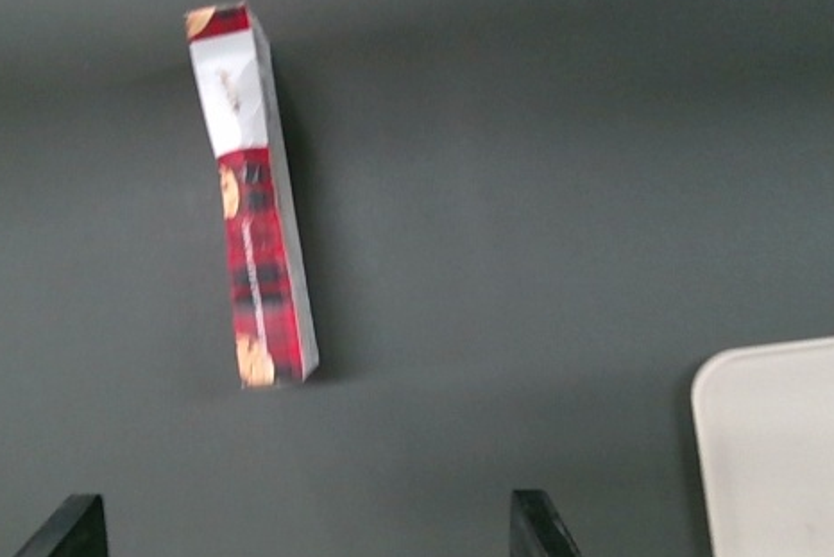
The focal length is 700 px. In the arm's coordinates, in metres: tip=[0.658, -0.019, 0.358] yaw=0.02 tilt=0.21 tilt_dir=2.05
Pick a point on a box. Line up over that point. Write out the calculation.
Box: pixel (256, 249)
Going straight down, the gripper lands at: (379, 355)
Offset right in the image ≈ -0.070 m
Offset up in the image ≈ 0.072 m
Image right, in the arm's axes = (cos(yaw), sin(yaw)) = (cos(0.02), sin(0.02)) = (1.000, 0.020)
Image up, in the arm's axes = (-sin(yaw), cos(yaw)) = (-0.020, 1.000)
Move = offset right * image right + offset up * image up = -0.070 * (1.000, 0.020) + 0.072 * (-0.020, 1.000) = (-0.071, 0.071) m
New position = tip + move = (0.658, -0.019) + (-0.071, 0.071) = (0.587, 0.052) m
Distance to move = sqrt((-0.071)^2 + 0.071^2) = 0.100 m
Lined up already (within 0.02 m)? 0.100 >= 0.02, so no
